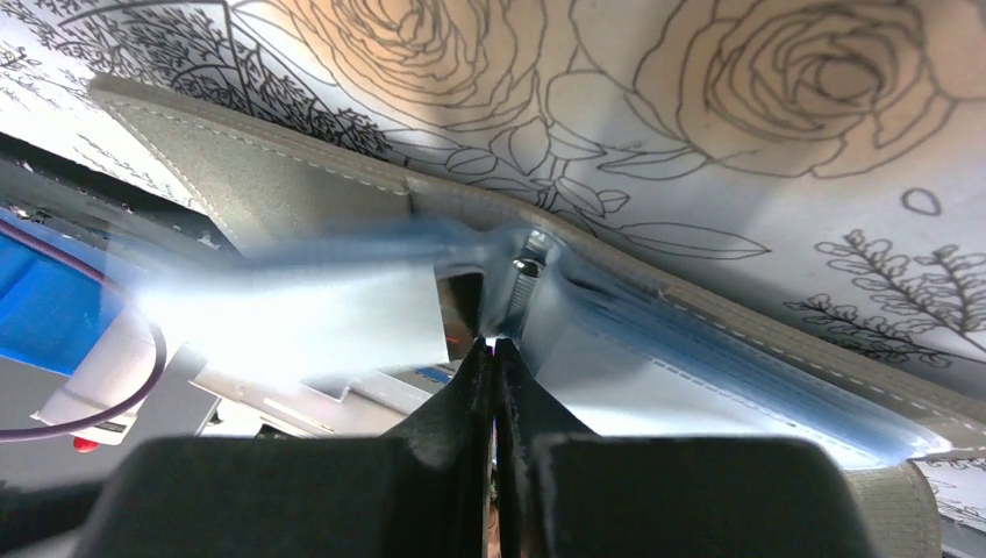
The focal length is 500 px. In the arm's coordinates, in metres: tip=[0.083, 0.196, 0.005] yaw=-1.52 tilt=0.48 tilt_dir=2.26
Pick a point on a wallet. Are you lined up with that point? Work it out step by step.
Wallet: pixel (291, 186)
Spot straight below the gripper: (499, 337)
Error right in the image ≈ -0.038 m
Error up in the image ≈ 0.066 m
Image right, in the arm's axes = (cos(yaw), sin(yaw)) = (cos(-1.52), sin(-1.52)) = (0.051, -0.999)
Image up, in the arm's axes = (-sin(yaw), cos(yaw)) = (0.999, 0.051)
Move = error right · image right + error up · image up = -0.038 · (0.051, -0.999) + 0.066 · (0.999, 0.051) = (0.064, 0.041) m
Goal = tip + move = (0.083, 0.196) + (0.064, 0.041) = (0.147, 0.237) m
Distance to move = √(0.064² + 0.041²) = 0.076 m
Lined up (within 0.02 m)? 0.076 ≥ 0.02, so no
